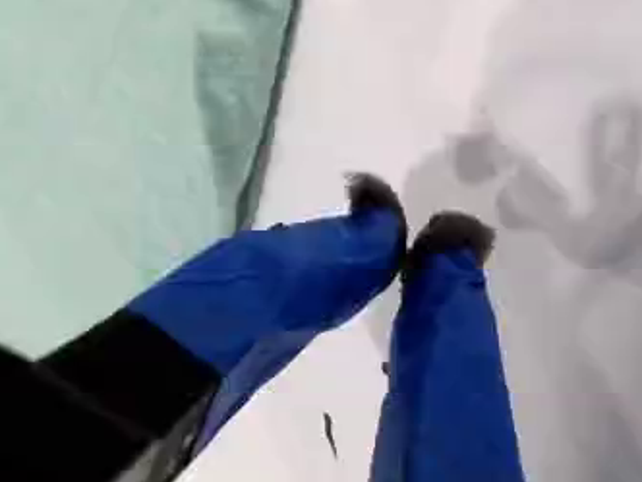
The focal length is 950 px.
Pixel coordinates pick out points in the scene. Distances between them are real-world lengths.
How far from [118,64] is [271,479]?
0.12 m

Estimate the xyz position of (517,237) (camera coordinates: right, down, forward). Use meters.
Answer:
(0.042, -0.001, 0.201)

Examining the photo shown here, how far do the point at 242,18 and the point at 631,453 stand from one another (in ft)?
0.47

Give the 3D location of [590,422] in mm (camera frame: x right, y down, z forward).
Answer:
(56, 38, 191)

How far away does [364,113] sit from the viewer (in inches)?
9.00

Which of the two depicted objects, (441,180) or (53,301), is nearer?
(441,180)

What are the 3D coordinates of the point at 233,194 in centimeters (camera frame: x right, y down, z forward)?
(-2.4, -1.2, 26.2)

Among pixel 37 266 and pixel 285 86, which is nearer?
pixel 285 86

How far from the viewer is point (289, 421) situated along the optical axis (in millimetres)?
254

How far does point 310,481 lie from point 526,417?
72 mm

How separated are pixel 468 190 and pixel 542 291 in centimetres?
2.8

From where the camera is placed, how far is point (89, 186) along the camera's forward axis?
303 mm

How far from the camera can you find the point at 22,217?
12.95 inches

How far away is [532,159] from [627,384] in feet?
0.17

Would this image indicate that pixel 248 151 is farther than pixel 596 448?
Yes

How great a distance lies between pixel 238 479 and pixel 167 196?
8.4 cm

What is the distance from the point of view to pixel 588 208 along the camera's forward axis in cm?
18.9

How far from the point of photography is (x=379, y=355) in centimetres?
22.9

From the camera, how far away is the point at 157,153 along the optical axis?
283 mm

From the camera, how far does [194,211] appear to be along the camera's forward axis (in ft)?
0.90

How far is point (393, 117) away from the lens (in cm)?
22.2
